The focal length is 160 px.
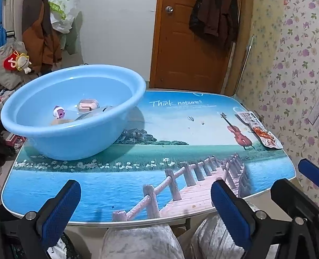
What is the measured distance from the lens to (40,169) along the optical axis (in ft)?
0.657

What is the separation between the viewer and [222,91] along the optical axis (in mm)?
1899

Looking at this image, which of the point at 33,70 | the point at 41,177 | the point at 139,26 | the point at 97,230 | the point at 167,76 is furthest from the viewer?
the point at 167,76

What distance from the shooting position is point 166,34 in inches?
55.53

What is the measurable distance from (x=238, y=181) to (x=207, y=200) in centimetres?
7.2

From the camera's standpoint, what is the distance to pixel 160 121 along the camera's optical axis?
1.130 feet

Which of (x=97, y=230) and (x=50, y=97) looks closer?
(x=50, y=97)

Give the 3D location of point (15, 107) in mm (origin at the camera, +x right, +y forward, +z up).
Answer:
(-252, 196, 43)

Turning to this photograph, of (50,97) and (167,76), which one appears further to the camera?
(167,76)

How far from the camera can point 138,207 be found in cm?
18.4

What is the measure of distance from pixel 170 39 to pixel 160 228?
1.643 m

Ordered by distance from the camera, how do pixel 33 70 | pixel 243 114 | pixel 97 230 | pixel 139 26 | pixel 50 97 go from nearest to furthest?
pixel 50 97
pixel 243 114
pixel 97 230
pixel 33 70
pixel 139 26

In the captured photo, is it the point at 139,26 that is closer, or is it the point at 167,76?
the point at 139,26

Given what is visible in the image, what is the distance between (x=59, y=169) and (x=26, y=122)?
120mm

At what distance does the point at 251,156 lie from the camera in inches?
11.41

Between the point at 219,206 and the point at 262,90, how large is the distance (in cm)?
159.7

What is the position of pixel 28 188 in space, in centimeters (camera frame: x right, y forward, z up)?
(-19.3, 16.8, -8.8)

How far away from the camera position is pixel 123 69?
0.312 metres

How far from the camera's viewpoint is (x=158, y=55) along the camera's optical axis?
1548 millimetres

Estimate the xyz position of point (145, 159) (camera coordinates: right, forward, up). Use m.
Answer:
(-0.022, 0.252, -0.049)

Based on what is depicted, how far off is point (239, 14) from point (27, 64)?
1.948m

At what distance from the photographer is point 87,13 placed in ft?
3.726

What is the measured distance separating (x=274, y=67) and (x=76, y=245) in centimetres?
186.6
